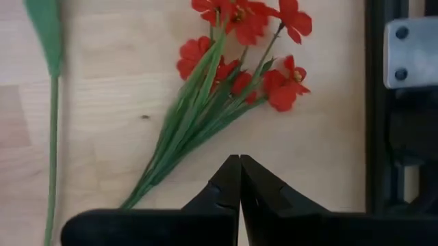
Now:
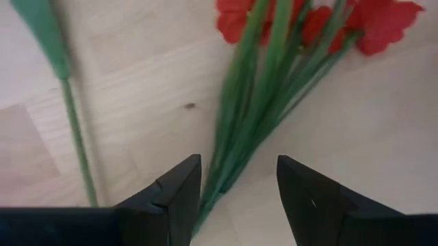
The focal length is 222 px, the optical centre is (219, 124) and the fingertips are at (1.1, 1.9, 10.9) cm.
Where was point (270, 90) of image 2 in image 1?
[200, 120]
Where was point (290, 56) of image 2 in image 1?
[222, 100]
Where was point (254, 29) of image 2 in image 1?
[198, 76]
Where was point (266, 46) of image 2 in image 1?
[201, 89]
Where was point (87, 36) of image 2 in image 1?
[79, 48]
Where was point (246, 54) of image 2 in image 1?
[190, 91]
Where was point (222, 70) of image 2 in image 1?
[174, 97]
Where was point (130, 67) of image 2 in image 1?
[106, 79]
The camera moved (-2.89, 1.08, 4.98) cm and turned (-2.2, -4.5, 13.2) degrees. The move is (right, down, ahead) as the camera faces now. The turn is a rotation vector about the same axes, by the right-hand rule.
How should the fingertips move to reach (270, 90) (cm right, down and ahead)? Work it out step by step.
Same point in image 1: (200, 120)
Lens distortion: small
With the camera's turn undone = (200, 120) rotated by (2.2, 4.5, -13.2) degrees = (216, 114)
Disparity in x = 216 - 270 = -54 px
Pixels from centre = 216 - 219 = -3 px
Depth = (focal length × move right - pixels from centre × move ahead) / disparity = (222 × (-2.89) - (-3) × 4.98) / (-54) = (-641.58 - (-14.94)) / (-54) = -626.64 / (-54) = 11.6 cm
Right of the camera = (x - centre x) × depth / focal length = (270 - 219) × 11.6 / 222 = 2.7 cm
Down from the camera = (y - centre y) × depth / focal length = (90 - 124) × 11.6 / 222 = -1.8 cm
From the fingertips = (right, down, depth) - fingertips = (2.7, -1.8, 11.6) - (1.1, 1.9, 10.9) = (1.6, -3.7, 0.7) cm
Would closing now pinch that exact spot? no
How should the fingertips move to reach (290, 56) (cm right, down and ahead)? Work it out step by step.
Same point in image 1: (222, 100)
Lens distortion: small
With the camera's turn undone = (222, 100) rotated by (2.2, 4.5, -13.2) degrees = (233, 89)
Disparity in x = 233 - 290 = -57 px
Pixels from centre = 233 - 219 = 14 px
Depth = (focal length × move right - pixels from centre × move ahead) / disparity = (222 × (-2.89) - 14 × 4.98) / (-57) = (-641.58 - 69.72) / (-57) = -711.3 / (-57) = 12.5 cm
Right of the camera = (x - centre x) × depth / focal length = (290 - 219) × 12.5 / 222 = 4.0 cm
Down from the camera = (y - centre y) × depth / focal length = (56 - 124) × 12.5 / 222 = -3.8 cm
From the fingertips = (right, down, depth) - fingertips = (4.0, -3.8, 12.5) - (1.1, 1.9, 10.9) = (2.9, -5.7, 1.6) cm
Would closing now pinch that exact spot? no
